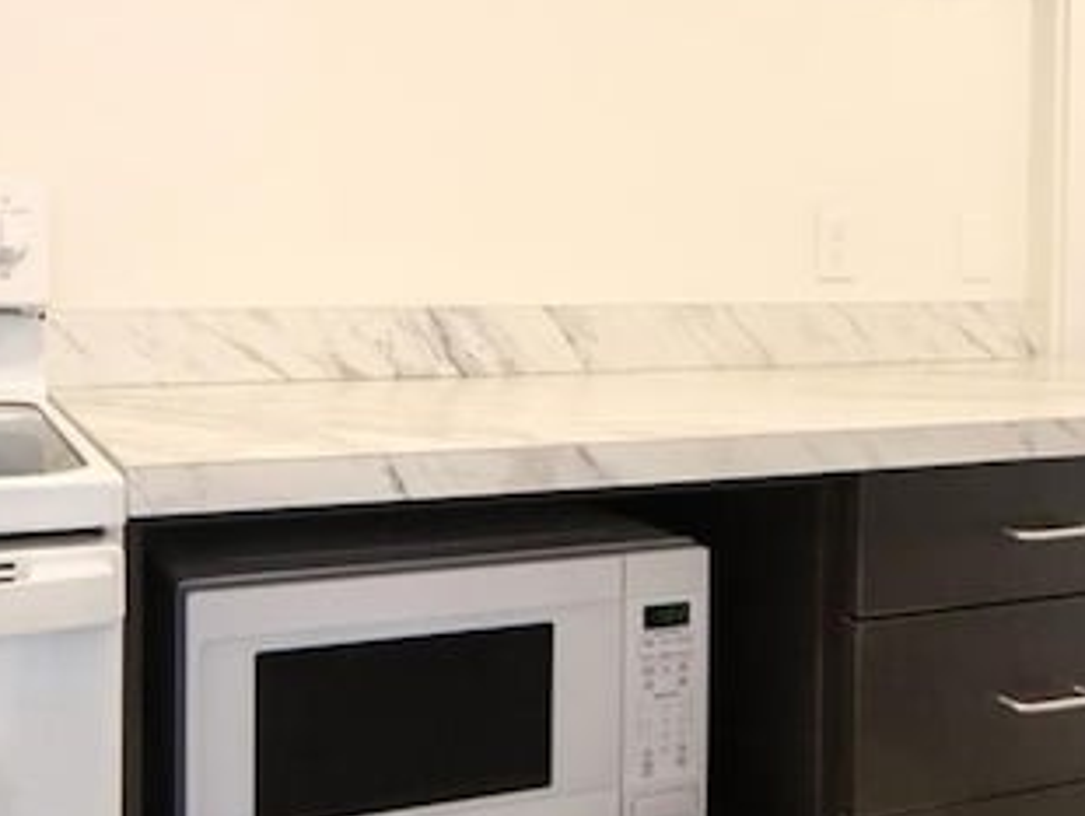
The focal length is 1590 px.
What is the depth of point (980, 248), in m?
2.346
